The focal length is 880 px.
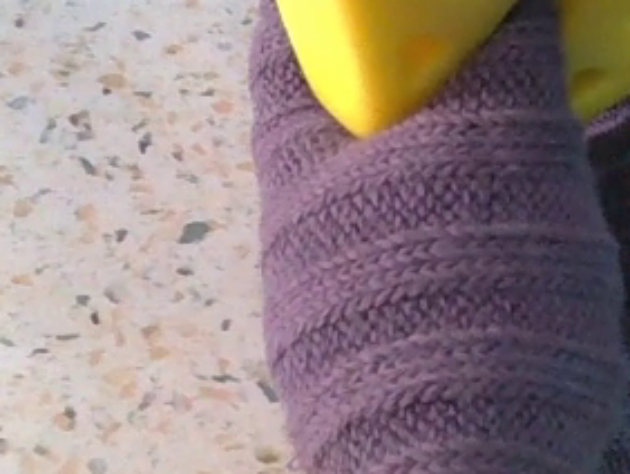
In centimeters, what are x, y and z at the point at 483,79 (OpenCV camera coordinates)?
(1.6, -1.5, 8.0)

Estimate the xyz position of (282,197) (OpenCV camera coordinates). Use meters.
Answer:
(-0.003, -0.004, 0.091)

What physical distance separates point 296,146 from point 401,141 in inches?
0.56

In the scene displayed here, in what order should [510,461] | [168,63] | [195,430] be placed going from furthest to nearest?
1. [168,63]
2. [195,430]
3. [510,461]

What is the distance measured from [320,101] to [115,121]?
0.071 meters

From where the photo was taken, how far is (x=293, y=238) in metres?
0.086

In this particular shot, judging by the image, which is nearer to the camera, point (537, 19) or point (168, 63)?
point (537, 19)

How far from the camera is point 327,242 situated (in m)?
0.082

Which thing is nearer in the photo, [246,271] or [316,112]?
[316,112]

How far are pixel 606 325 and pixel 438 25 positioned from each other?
3.1 centimetres

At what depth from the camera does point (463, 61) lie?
0.081 metres

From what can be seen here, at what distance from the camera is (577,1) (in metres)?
0.082

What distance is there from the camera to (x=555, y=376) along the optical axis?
7.2 centimetres

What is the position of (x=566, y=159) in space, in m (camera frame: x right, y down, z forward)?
(0.024, -0.007, 0.080)

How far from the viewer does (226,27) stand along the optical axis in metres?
0.162

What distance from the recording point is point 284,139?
0.303 ft

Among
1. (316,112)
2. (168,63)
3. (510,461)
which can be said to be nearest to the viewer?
(510,461)

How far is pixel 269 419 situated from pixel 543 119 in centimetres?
6.8

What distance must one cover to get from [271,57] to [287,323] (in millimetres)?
28

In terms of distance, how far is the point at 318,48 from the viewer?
0.082m

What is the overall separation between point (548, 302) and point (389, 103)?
2.4cm

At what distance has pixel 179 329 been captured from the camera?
135mm

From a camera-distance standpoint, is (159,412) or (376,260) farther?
(159,412)
